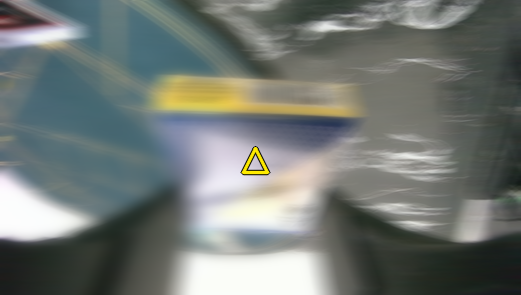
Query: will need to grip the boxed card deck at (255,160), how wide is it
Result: 6.3 cm
